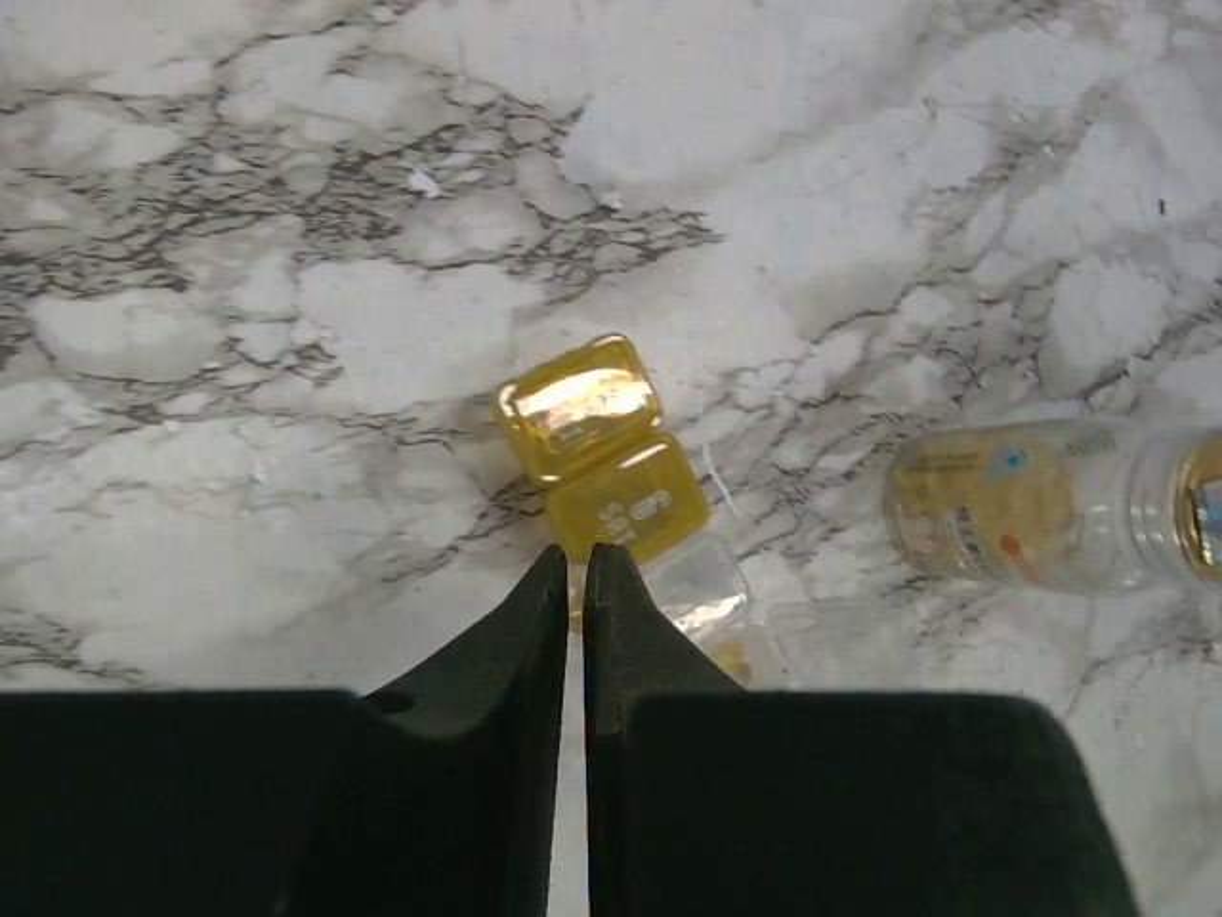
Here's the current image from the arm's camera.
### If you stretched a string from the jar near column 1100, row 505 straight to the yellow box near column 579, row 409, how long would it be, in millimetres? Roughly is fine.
132

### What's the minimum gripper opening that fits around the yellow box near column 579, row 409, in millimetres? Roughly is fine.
40

